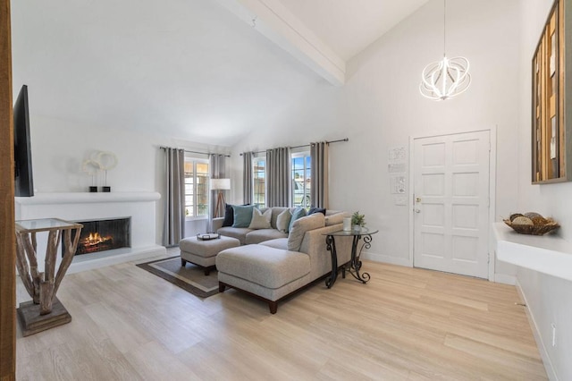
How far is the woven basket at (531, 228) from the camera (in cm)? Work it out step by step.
Edge pixels: (505, 223), (560, 227)
Real size ≈ 30.5 cm
Size in pixels = sqrt((560 - 505)^2 + (227 - 223)^2) = 55 px
Focal length ≈ 260 px
Distance = focal length * real size / size in pixels = 260 * 30.5 / 55 = 144.2 cm
